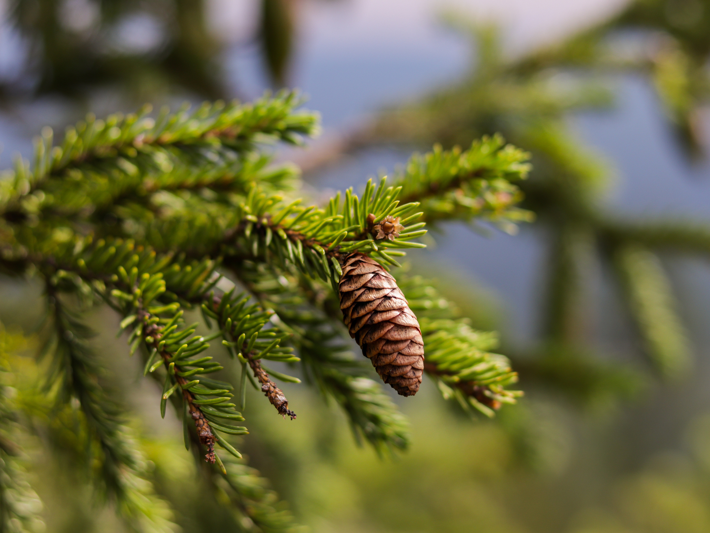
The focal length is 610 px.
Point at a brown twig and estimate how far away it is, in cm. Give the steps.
Pixel: (186, 394)
Opposite edges: (142, 312), (214, 459)
Span in the image = sqrt((214 - 142)^2 + (459 - 312)^2) = 164 px
Real span ≈ 4.4 cm
Distance = focal length * real span / span in the image = 610 * 4.4 / 164 = 16.4 cm
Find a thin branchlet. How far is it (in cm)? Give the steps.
Pixel: (270, 389)
Opposite edges: (248, 355), (292, 419)
Span in the image = sqrt((292 - 248)^2 + (419 - 355)^2) = 78 px
Real span ≈ 2.1 cm
Distance = focal length * real span / span in the image = 610 * 2.1 / 78 = 16.4 cm
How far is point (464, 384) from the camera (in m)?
0.21
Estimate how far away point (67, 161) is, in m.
0.24
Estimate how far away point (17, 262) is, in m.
0.24
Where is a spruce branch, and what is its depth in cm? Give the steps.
Pixel: (326, 350)
Opposite edges: (260, 262), (400, 448)
Span in the image = sqrt((400 - 260)^2 + (448 - 262)^2) = 233 px
Real span ≈ 8.4 cm
Distance = focal length * real span / span in the image = 610 * 8.4 / 233 = 22.0 cm
